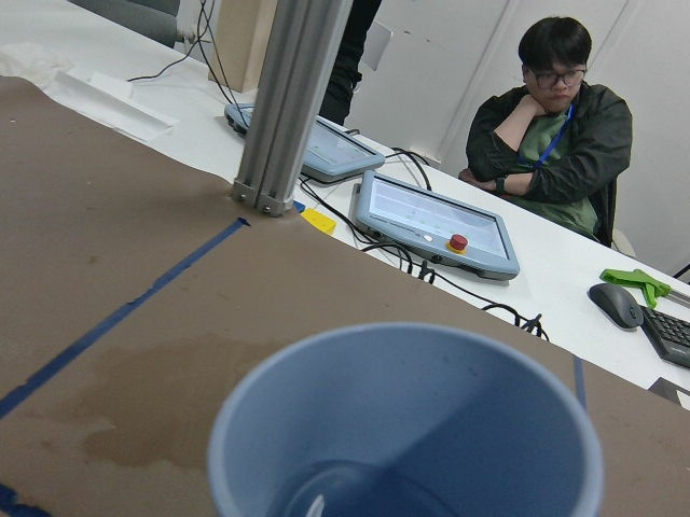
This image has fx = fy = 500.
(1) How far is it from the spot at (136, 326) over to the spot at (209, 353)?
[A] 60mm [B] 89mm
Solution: A
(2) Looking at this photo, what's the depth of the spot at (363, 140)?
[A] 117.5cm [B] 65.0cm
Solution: A
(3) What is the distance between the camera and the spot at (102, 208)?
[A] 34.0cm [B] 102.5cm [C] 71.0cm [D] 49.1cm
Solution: D
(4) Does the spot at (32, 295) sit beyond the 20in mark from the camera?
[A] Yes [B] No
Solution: B
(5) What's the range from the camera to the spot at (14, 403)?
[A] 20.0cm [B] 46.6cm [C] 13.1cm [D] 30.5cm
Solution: D
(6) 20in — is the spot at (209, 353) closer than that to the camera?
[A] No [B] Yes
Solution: B
